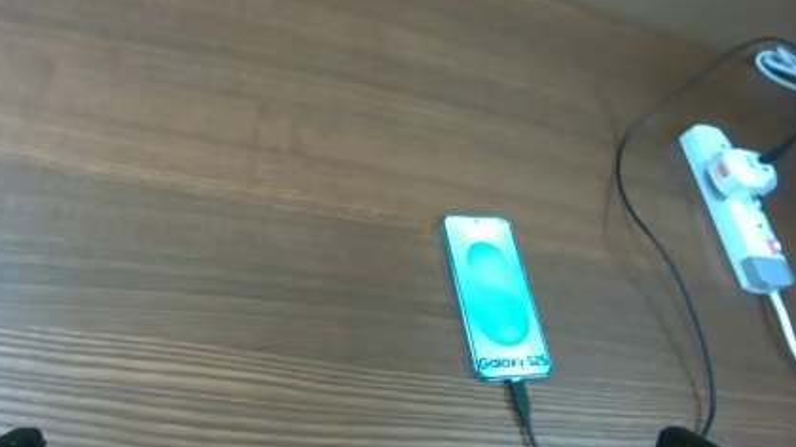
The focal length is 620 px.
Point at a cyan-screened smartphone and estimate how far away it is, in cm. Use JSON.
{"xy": [510, 357], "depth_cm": 48.6}
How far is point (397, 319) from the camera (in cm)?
47.4
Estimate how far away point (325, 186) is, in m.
0.510
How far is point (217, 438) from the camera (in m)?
0.388
